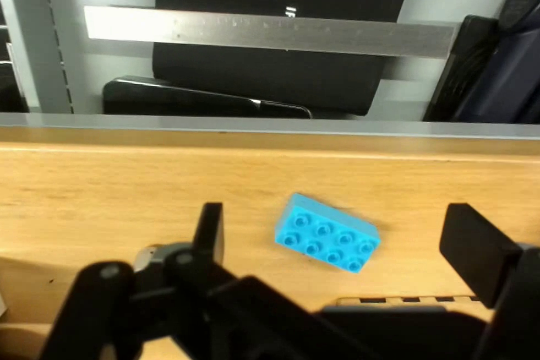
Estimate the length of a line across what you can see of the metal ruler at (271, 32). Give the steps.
Physical size ≈ 30.7 cm
Edges: (85, 22), (453, 42)
Apparent size = √((453 − 85)² + (42 − 22)²) = 369 px
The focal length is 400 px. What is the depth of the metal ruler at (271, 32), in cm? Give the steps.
Depth = focal length × physical size ÷ apparent size = 400 × 30.7 ÷ 369 = 33.3 cm
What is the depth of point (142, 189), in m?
0.29
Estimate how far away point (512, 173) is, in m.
0.27
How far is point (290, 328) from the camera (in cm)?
8.0
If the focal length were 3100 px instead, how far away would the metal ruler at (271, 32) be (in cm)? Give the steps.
Depth = focal length × physical size ÷ apparent size = 3100 × 30.7 ÷ 369 = 257.9 cm
